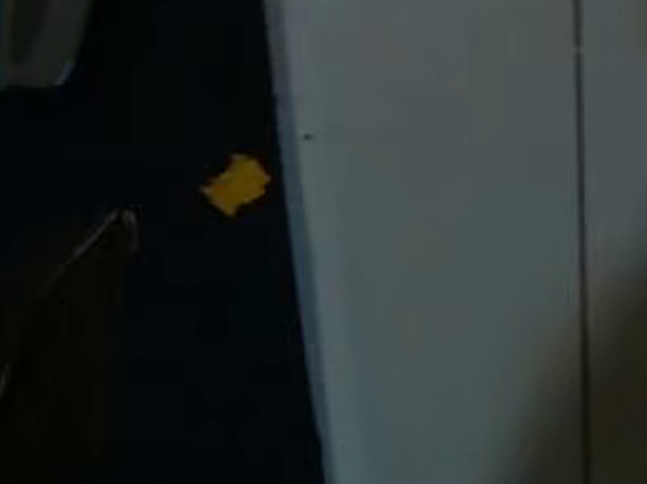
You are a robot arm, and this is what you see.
The surface at (203, 108) is at a depth of 62.6 centimetres.
The yellow scrap at pixel (233, 183) is at a depth of 63.2 centimetres.
The z-distance from the camera to the surface at (388, 372) is 71.4 centimetres.
From where the picture was taken, the surface at (306, 285) is about 67.9 centimetres away.
From the viewpoint of this photo, the surface at (420, 111) is 65.2 centimetres away.
The distance from the camera to the surface at (340, 270) comes out to 67.9 centimetres.
As the crow flies, the yellow scrap at pixel (233, 183) to the surface at (203, 108) is 5.0 centimetres.
In this image, the depth of the surface at (443, 263) is roughly 69.4 centimetres.
